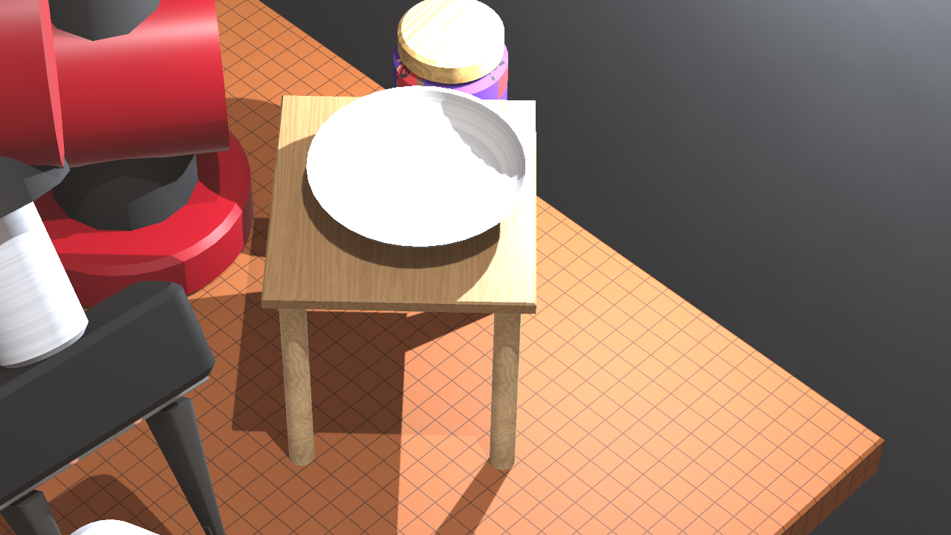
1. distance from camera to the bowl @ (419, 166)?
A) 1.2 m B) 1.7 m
A) 1.2 m
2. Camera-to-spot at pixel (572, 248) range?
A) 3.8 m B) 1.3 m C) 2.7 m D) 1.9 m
B) 1.3 m
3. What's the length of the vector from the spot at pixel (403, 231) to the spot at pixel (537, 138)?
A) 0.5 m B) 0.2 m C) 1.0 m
A) 0.5 m
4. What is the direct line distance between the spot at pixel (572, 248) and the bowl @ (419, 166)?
0.2 m
